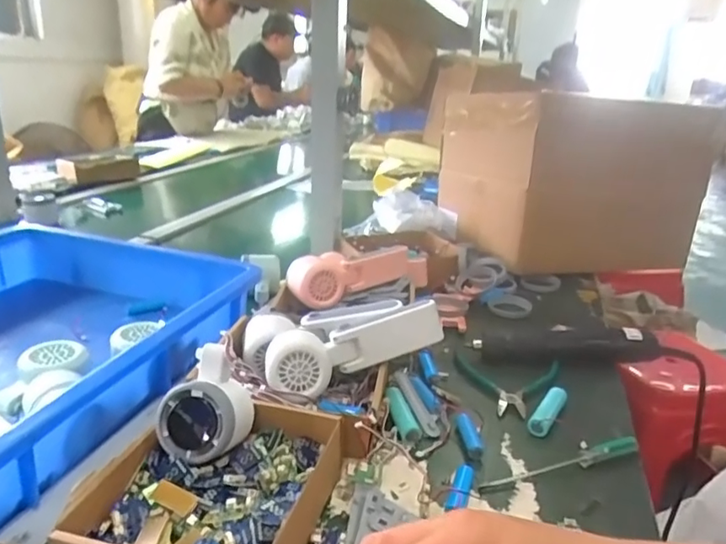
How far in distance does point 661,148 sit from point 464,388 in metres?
0.633

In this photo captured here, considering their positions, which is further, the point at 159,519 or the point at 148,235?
the point at 148,235

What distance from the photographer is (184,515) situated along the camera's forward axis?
1.205 feet

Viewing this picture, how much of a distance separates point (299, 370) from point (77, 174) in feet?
3.701

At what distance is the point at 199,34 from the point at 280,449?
2195mm

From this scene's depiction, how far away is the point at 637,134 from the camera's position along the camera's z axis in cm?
92.4

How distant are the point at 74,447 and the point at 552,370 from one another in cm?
47.5

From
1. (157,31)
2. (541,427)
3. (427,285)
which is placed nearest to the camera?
(541,427)

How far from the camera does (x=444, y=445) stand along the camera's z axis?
0.487 meters

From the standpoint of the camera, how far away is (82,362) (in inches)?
19.97

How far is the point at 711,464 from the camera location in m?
1.283

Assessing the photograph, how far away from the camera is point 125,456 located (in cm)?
39.0

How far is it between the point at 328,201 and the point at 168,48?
1537 mm

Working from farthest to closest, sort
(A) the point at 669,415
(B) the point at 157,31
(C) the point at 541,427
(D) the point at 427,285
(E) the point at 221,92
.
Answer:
(E) the point at 221,92, (B) the point at 157,31, (A) the point at 669,415, (D) the point at 427,285, (C) the point at 541,427

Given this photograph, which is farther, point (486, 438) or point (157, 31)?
point (157, 31)

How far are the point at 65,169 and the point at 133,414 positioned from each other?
106.9 centimetres

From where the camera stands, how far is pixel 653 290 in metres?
1.883

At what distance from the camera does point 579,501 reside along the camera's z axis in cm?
43.8

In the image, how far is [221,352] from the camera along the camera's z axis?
421 millimetres

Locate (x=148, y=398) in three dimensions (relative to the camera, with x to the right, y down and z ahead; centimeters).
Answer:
(-20.3, 12.0, 52.9)

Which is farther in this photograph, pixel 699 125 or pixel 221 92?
pixel 221 92

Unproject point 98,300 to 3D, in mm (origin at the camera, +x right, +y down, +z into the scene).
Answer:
(-353, 38, 743)

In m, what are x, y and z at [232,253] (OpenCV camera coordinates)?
(-0.418, -0.058, 1.792)
